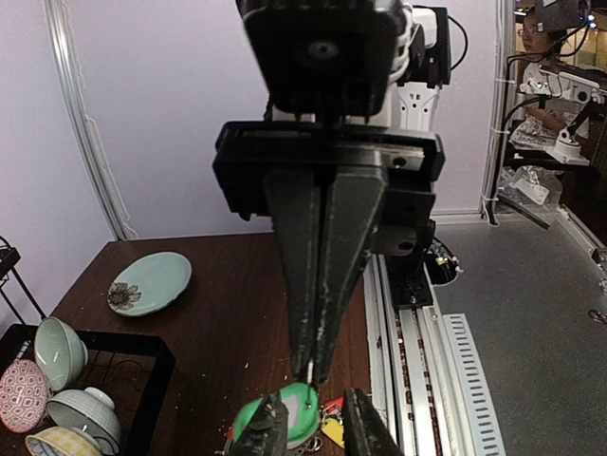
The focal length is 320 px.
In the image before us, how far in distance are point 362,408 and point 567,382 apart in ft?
1.54

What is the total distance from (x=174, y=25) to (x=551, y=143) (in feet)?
4.50

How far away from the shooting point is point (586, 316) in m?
0.41

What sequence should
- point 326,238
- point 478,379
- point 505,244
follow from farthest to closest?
point 505,244 → point 478,379 → point 326,238

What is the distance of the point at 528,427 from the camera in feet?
0.97

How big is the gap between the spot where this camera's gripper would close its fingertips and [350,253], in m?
0.05

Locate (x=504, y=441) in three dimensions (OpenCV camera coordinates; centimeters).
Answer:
(23.7, 25.2, 29.2)

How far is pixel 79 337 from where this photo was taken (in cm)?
42.3

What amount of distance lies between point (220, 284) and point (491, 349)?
500 mm

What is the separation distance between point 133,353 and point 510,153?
1.29 m

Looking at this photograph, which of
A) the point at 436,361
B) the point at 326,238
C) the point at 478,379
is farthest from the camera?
the point at 436,361

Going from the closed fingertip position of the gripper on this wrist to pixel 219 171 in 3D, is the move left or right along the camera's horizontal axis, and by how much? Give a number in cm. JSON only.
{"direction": "left", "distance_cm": 3.9}

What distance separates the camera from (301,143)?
12.3 cm

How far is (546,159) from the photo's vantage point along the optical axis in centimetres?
100.6

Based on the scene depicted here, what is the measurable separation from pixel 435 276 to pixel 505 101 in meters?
0.41

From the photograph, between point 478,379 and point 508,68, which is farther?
point 508,68

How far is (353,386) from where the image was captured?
1.318ft

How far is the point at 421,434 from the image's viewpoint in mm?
328

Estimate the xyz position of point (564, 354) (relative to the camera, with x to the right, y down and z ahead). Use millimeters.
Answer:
(393, 182, 368)

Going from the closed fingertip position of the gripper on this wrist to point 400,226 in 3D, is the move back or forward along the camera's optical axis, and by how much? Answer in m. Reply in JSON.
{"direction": "forward", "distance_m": 0.060}

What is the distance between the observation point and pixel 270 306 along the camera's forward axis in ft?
1.80

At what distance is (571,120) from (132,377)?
1501 mm

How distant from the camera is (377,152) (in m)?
0.12

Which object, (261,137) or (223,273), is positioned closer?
(261,137)

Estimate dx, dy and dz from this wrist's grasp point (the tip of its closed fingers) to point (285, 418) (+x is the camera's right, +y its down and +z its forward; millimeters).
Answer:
(-9, 1, -9)

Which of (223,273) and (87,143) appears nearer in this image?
(223,273)

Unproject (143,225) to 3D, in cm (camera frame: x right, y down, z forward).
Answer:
(-49.3, -3.5, 84.4)
